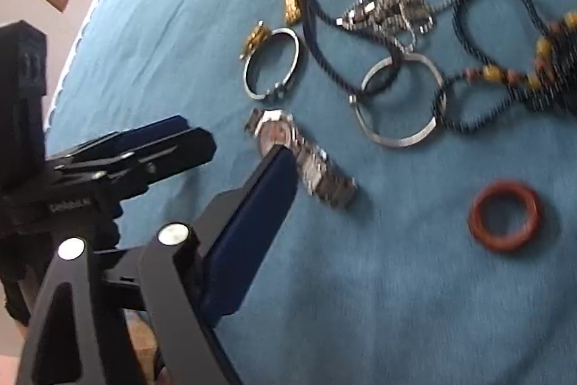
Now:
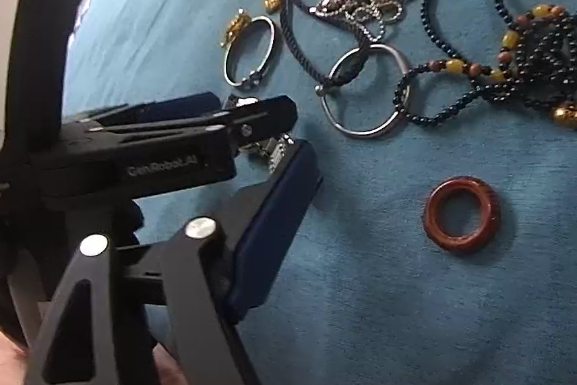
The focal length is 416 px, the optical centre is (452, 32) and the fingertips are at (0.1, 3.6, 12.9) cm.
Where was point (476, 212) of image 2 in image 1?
[520, 214]
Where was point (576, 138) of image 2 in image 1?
out of view
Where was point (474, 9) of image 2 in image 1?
[506, 19]
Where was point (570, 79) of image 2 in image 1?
out of view
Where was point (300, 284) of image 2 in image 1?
[342, 294]
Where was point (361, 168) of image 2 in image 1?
[400, 175]
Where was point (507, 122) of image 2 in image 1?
[545, 127]
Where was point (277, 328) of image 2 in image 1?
[317, 340]
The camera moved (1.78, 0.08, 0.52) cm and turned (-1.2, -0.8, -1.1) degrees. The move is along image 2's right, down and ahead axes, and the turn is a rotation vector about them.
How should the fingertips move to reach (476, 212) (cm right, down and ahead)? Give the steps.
Match in image 1: (520, 214)
Lens distortion: significant, but it mostly cancels in the depth
With the camera's turn undone = (520, 214) rotated by (1.2, 0.8, 1.1) degrees = (522, 205)
Disparity in x = 522 - 476 = 46 px
Pixels from centre = 522 - 452 = 70 px
Depth = (focal length * move right - pixels from centre * move ahead) / disparity = (416 * 1.78 - 70 * 0.52) / 46 = (740.48 - 36.4) / 46 = 704.08 / 46 = 15.3 cm
Right of the camera ≈ 0.9 cm
Down from the camera ≈ 7.1 cm
Offset = (right, down, depth) - fingertips = (0.9, 7.1, 15.3) - (0.1, 3.6, 12.9) = (0.8, 3.5, 2.4) cm
Between the fingers? no
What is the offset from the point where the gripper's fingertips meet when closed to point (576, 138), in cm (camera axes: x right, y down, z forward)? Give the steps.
Match in image 1: out of view, so can't triangulate
Depth ≈ 14.2 cm
Right of the camera ≈ 4.5 cm
Down from the camera ≈ 3.8 cm
Offset = (right, down, depth) - fingertips = (4.5, 3.8, 14.2) - (0.1, 3.6, 12.9) = (4.4, 0.2, 1.3) cm
Between the fingers? maybe
